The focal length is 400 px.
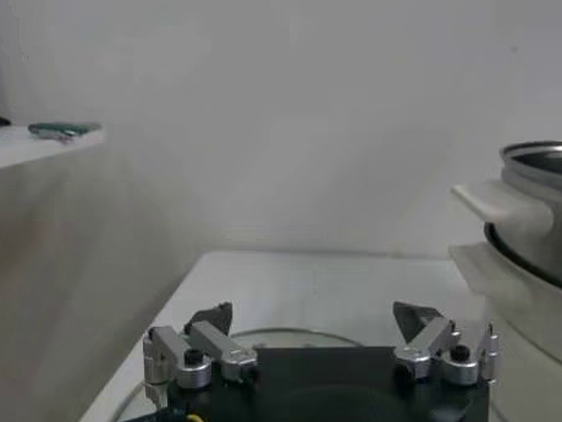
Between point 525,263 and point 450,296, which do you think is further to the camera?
point 450,296

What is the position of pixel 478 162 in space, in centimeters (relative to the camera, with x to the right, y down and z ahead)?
(30.4, -7.5, 60.6)

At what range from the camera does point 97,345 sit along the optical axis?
0.803 m

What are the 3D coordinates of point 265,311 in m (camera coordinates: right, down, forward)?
(-0.019, 0.127, 0.510)

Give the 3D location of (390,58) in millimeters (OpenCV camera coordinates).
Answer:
(160, -223, 582)

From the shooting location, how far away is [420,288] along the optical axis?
0.563 m

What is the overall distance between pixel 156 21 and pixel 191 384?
1.982 ft

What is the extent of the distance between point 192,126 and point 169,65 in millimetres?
98

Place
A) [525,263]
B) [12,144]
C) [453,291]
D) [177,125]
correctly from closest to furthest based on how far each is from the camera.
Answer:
1. [525,263]
2. [12,144]
3. [453,291]
4. [177,125]

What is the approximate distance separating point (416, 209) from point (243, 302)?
314 mm

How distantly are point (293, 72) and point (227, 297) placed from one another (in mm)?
343

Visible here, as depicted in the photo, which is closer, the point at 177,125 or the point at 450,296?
the point at 450,296

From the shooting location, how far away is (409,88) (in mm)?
590

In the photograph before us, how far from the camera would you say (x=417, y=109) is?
597 millimetres

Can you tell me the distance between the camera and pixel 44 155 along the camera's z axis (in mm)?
449

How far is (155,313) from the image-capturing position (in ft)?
2.506

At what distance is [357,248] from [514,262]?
38.4 centimetres

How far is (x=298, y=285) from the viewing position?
22.55 inches

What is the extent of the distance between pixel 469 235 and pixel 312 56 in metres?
0.376

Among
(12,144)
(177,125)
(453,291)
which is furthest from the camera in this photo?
(177,125)

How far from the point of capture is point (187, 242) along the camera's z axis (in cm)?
71.3

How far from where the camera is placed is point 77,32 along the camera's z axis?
63.8 centimetres

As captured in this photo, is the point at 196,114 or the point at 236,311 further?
the point at 196,114
